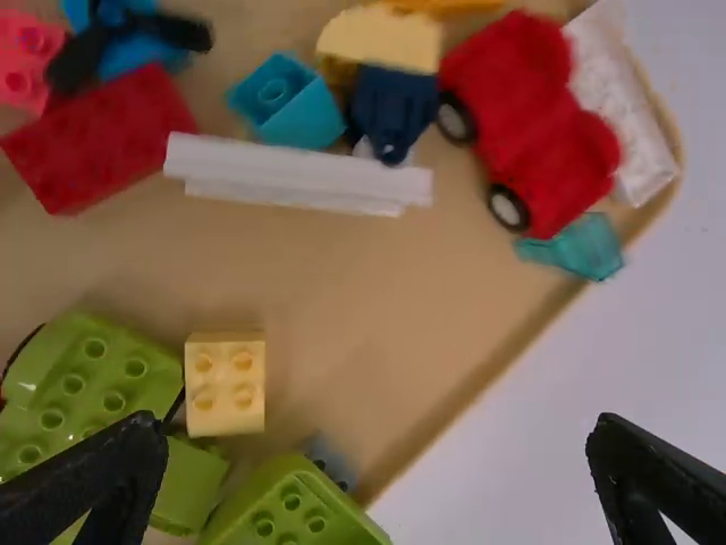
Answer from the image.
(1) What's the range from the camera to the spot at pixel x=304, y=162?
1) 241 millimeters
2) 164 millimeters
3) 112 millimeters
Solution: 2) 164 millimeters
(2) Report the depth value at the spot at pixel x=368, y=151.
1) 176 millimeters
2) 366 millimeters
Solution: 1) 176 millimeters
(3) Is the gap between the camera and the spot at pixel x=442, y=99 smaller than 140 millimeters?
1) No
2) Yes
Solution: 1) No
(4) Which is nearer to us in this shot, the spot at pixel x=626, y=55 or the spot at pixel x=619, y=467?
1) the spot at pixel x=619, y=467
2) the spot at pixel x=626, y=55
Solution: 1) the spot at pixel x=619, y=467
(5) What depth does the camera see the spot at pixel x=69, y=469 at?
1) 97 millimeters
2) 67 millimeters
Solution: 2) 67 millimeters
